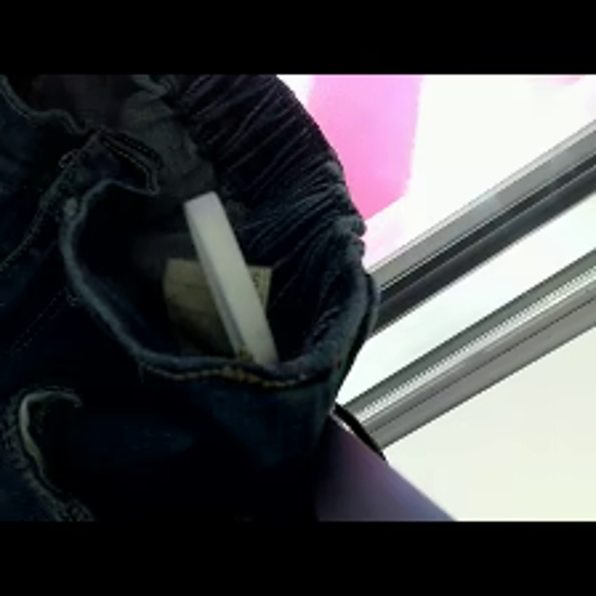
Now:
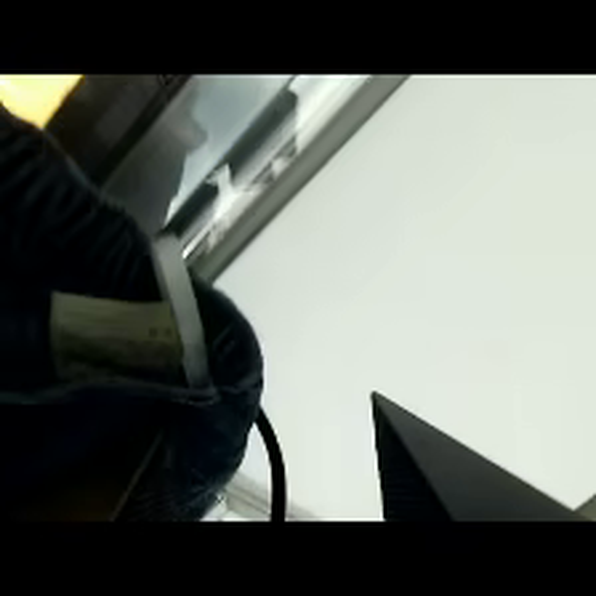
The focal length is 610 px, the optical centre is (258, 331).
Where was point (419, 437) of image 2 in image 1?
on the gripper
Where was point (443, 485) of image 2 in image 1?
on the gripper
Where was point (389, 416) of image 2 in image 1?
on the gripper
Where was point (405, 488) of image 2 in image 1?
on the gripper
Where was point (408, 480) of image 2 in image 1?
on the gripper
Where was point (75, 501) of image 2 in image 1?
on the gripper
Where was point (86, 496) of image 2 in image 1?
on the gripper
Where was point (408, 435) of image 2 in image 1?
on the gripper
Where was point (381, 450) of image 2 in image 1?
on the gripper
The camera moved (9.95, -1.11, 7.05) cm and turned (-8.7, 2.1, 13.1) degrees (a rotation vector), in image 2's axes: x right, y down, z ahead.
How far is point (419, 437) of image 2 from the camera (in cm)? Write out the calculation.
In image 1: it moves with the camera, so can't triangulate
Depth by eye ≈ 13.5 cm
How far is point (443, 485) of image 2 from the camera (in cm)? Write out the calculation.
In image 1: it moves with the camera, so can't triangulate
Depth by eye ≈ 11.6 cm
